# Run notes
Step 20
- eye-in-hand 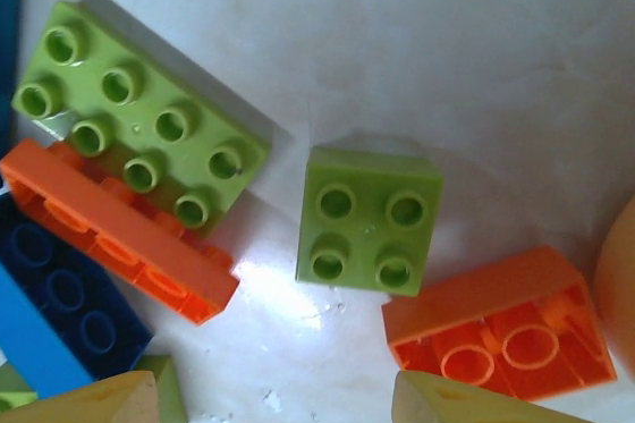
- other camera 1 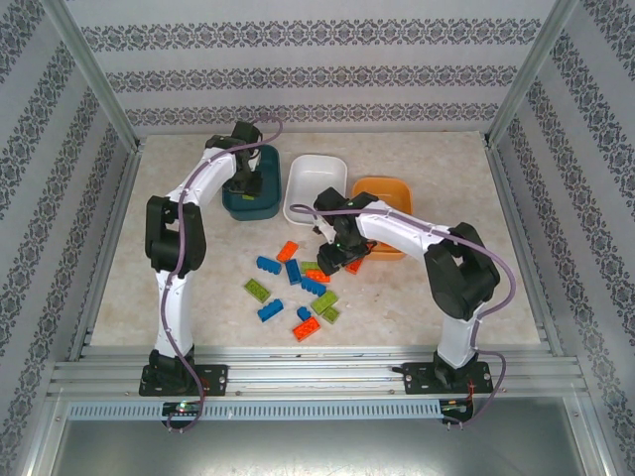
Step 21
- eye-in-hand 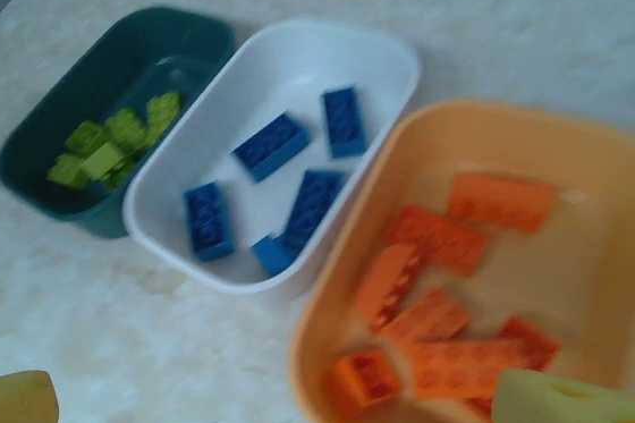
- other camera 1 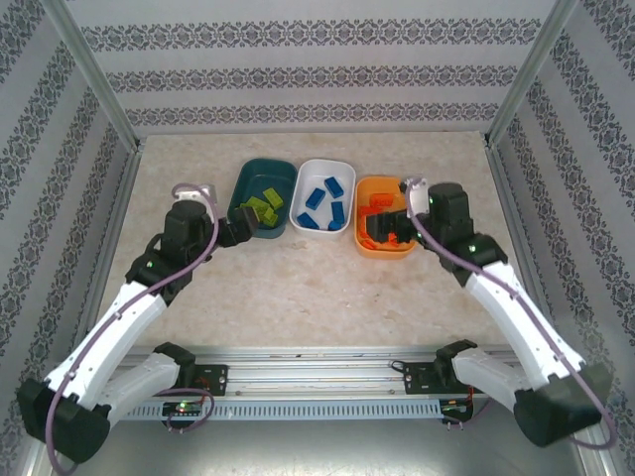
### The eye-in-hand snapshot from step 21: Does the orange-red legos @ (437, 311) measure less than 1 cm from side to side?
No.

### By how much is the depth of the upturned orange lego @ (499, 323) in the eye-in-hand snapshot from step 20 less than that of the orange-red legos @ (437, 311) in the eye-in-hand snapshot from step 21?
18.2 cm.

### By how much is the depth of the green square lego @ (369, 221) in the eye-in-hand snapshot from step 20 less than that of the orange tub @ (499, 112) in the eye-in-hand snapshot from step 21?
19.6 cm.

